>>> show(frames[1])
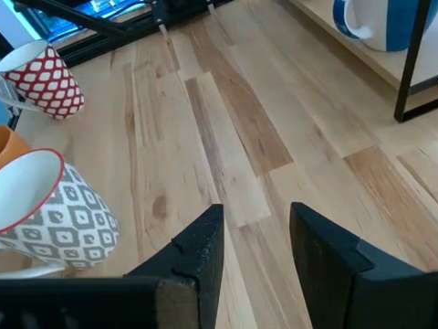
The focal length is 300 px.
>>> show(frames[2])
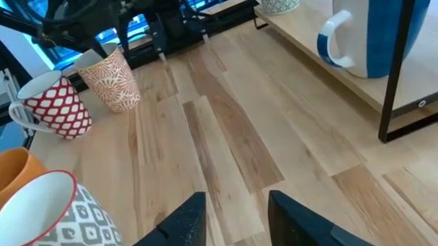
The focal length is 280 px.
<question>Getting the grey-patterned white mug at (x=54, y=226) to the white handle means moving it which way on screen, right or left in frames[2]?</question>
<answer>Right</answer>
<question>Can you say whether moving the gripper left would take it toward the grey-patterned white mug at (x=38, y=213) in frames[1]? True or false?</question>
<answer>True</answer>
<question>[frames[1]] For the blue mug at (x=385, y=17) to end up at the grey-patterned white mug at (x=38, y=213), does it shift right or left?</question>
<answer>Left</answer>
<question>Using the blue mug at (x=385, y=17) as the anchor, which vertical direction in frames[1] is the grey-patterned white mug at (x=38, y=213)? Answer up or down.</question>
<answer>Down</answer>
